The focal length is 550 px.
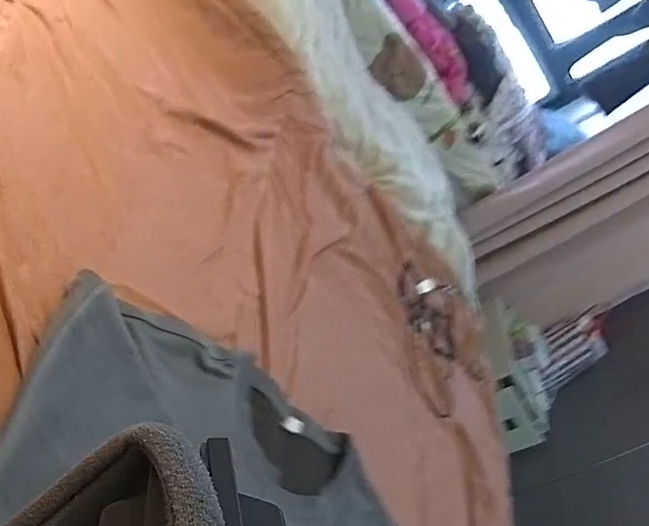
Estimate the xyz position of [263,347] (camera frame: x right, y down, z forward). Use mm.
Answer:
(-60, 85, 548)

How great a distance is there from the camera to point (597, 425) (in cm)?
177.5

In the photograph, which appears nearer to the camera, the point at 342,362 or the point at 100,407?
the point at 100,407

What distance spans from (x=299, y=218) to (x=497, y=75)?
1246 millimetres

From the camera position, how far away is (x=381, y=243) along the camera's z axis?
3.135 feet

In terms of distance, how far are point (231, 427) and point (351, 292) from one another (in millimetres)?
387

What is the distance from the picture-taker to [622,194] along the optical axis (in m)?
1.59

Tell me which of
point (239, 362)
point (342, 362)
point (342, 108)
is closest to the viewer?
point (239, 362)

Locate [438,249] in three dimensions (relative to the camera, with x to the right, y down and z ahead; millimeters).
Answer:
(236, -28, 1120)

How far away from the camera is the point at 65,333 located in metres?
0.32

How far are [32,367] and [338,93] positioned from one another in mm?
831

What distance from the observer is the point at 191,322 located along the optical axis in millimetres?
465

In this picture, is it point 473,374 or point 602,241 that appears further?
point 602,241

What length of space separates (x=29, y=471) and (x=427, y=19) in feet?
5.55

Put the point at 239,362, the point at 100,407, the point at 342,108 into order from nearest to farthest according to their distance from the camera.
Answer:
the point at 100,407, the point at 239,362, the point at 342,108

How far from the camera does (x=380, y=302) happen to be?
2.821 feet

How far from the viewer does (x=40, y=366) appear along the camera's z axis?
296mm

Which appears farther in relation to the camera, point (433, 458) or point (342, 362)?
point (433, 458)

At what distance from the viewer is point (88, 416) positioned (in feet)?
1.03

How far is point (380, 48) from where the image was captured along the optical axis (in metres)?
1.52

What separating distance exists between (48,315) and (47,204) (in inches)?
3.83

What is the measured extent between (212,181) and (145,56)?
0.19 meters

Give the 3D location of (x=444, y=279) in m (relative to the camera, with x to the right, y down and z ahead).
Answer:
(0.246, 0.031, 1.107)
